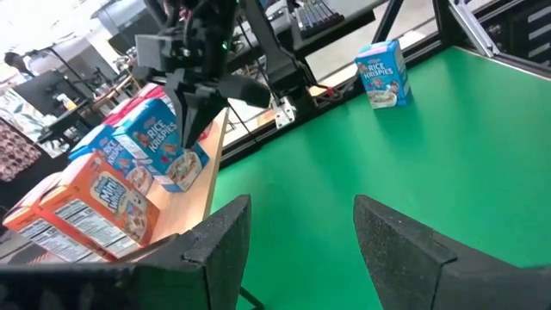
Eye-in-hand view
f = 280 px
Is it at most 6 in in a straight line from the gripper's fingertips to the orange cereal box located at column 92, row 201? no
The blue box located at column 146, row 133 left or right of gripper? left
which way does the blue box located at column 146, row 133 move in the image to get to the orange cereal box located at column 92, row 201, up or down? down
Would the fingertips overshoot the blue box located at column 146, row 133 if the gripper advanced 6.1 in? no
